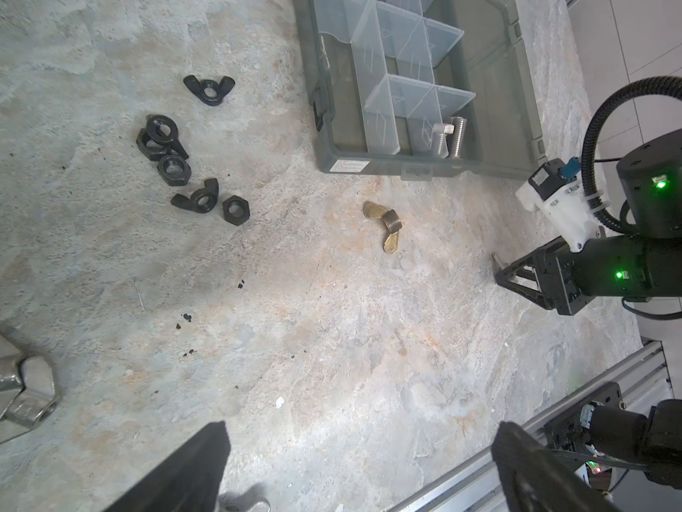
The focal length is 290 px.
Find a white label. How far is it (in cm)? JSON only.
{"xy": [349, 167], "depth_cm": 29.4}
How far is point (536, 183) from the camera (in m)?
0.32
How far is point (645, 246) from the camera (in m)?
0.25
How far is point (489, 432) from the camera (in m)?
0.36
